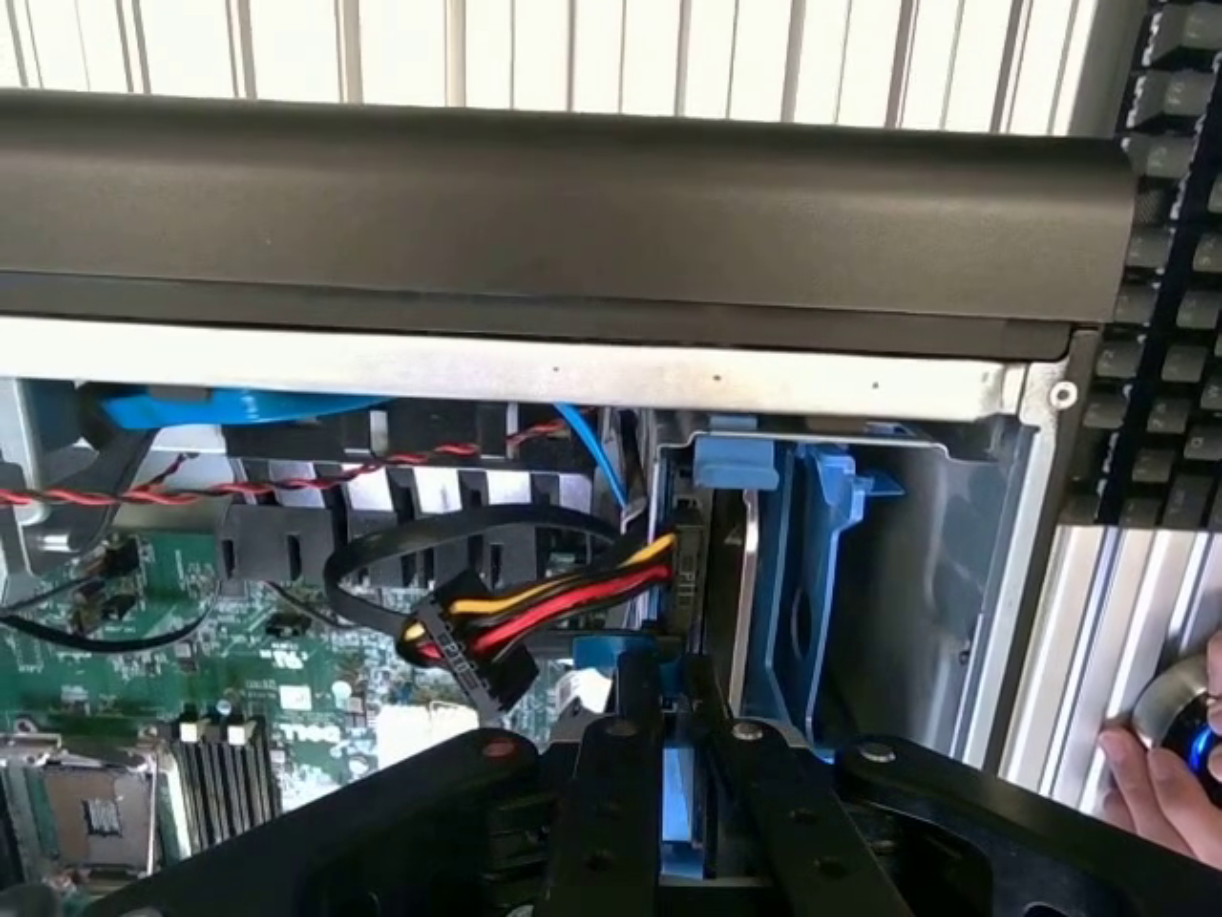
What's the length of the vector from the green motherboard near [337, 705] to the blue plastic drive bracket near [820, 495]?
Approx. 25.0 cm
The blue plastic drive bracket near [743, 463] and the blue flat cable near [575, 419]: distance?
Approx. 5.6 cm
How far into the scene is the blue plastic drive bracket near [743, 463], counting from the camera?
Approx. 14.9 cm
